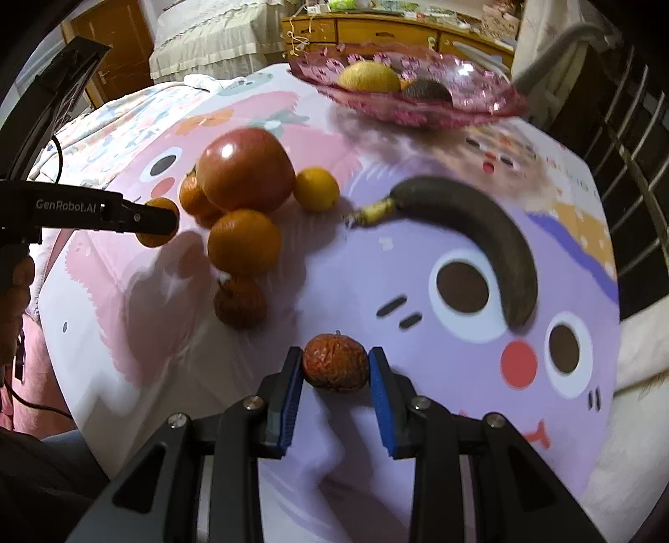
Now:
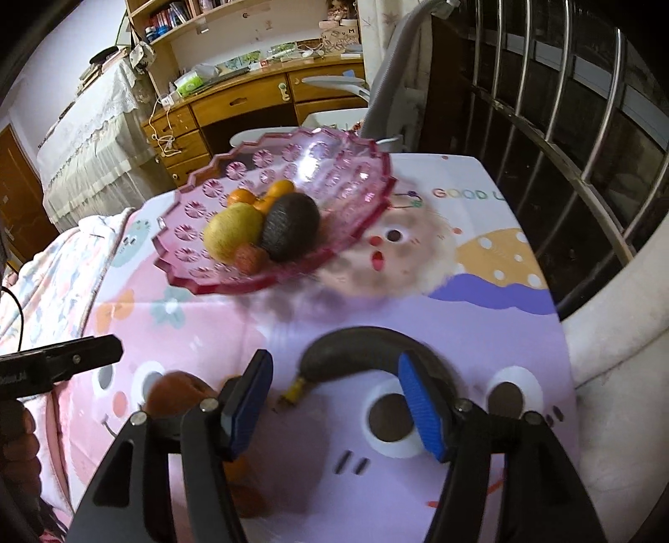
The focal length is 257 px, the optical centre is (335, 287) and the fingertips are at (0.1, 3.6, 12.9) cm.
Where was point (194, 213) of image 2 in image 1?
[332, 68]
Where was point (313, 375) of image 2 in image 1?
[404, 204]
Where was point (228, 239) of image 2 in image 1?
[369, 78]
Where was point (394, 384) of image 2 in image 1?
[480, 258]
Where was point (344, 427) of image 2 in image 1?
[411, 270]
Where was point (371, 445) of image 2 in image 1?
[432, 303]
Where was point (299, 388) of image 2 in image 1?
[382, 210]
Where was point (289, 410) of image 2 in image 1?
[360, 229]
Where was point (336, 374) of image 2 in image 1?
[426, 217]
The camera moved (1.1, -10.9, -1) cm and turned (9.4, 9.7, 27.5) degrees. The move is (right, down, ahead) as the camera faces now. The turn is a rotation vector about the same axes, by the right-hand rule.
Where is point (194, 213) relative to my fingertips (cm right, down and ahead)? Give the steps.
Match in image 1: (332, 68)
Lens distortion: too large to triangulate
Estimated depth ≈ 28.1 cm
Right of the camera ≈ -17.9 cm
Down from the camera ≈ -9.4 cm
Offset = (right, down, depth) − fingertips = (-17.9, -9.4, 28.1) − (0.1, 3.6, 12.9) = (-18.0, -13.0, 15.2) cm
Between the fingers? no
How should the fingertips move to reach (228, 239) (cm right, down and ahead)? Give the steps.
Match in image 1: (369, 78)
Lens distortion: too large to triangulate
Estimated depth ≈ 21.9 cm
Right of the camera ≈ -9.8 cm
Down from the camera ≈ -4.4 cm
Offset = (right, down, depth) − fingertips = (-9.8, -4.4, 21.9) − (0.1, 3.6, 12.9) = (-9.9, -8.0, 9.0) cm
Between the fingers? no
